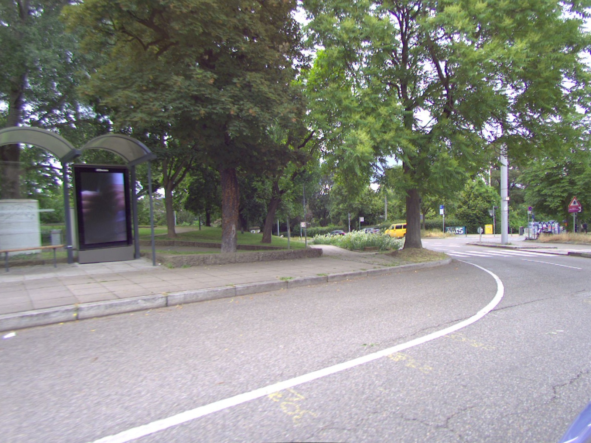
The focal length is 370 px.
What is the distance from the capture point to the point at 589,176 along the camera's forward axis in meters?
24.2

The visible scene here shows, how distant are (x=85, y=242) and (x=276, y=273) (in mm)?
4750

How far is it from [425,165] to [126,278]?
9010 millimetres

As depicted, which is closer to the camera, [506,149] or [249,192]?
[506,149]

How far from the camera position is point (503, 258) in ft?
43.1

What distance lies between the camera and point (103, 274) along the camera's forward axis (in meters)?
7.45

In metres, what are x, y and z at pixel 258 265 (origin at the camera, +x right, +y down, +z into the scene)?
(-0.89, 1.04, 9.08)

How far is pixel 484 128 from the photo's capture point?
13204 mm

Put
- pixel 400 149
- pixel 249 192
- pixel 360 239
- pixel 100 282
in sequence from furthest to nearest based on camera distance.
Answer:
pixel 249 192 > pixel 360 239 > pixel 400 149 > pixel 100 282

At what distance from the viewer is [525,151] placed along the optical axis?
11.3m

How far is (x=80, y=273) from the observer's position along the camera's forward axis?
749 cm

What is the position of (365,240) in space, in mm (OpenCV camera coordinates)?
(4749, 1221, 24734)

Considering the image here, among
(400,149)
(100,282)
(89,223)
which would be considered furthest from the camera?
(400,149)

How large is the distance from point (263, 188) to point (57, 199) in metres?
14.1

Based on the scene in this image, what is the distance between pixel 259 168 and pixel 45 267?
19.5 feet

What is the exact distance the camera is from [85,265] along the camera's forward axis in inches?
337

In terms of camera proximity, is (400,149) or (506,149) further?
(506,149)

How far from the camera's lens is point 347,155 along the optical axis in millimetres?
8342

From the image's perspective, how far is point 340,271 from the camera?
8.34m

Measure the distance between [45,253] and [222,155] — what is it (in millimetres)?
5731

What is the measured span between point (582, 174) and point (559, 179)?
17.2 feet

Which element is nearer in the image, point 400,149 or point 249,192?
point 400,149

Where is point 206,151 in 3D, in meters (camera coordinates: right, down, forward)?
(-2.35, -1.79, 9.81)
